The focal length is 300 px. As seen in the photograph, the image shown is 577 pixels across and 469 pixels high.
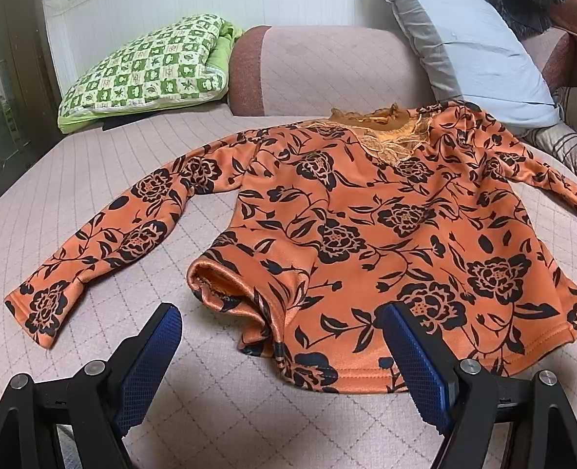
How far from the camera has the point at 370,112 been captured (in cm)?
73.9

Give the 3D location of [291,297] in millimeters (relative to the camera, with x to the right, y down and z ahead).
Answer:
(2, 52, 247)

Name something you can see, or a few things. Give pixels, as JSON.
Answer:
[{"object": "green checked pillow", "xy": [145, 72]}, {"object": "grey pillow", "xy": [463, 42]}, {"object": "quilted pink bed", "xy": [93, 179]}]

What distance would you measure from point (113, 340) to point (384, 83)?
802mm

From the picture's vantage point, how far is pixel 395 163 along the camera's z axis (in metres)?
0.434

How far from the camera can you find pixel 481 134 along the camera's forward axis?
0.406m

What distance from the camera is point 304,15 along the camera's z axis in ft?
2.818

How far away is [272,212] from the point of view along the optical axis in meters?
0.347

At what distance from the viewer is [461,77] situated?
0.566 meters

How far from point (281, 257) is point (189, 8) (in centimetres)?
113.8

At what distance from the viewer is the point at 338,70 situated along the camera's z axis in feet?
2.358

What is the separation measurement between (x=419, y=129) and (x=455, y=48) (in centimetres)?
33.0

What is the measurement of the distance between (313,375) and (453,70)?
28.27 inches

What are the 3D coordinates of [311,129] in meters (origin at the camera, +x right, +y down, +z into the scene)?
(0.037, -0.166, 0.460)

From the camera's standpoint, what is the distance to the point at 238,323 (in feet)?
0.875
